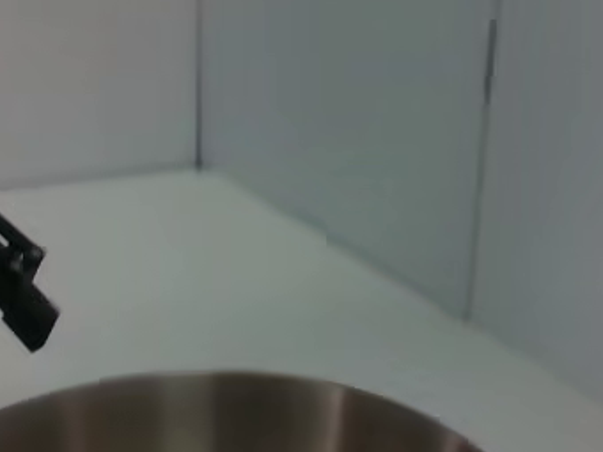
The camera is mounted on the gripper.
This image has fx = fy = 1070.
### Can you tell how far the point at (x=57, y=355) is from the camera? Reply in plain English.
Roughly 65.2 cm from the viewpoint.

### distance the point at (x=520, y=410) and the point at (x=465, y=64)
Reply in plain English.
I get 22.2 cm.

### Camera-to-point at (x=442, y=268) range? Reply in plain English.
It's 73.9 cm away.

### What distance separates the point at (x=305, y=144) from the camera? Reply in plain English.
Roughly 86.5 cm from the viewpoint.

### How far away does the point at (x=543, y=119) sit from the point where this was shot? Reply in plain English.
About 63.2 cm from the camera.

